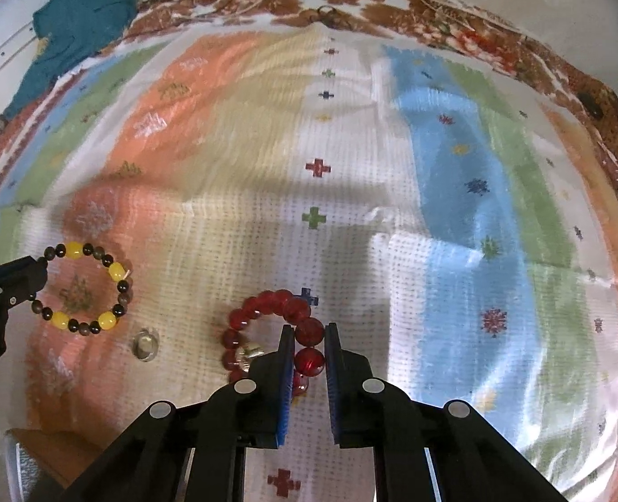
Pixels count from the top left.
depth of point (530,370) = 150 millimetres
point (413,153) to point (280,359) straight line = 221 millimetres
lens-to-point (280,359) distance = 88 millimetres
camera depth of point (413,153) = 233 millimetres
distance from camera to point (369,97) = 274 millimetres
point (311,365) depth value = 115 millimetres
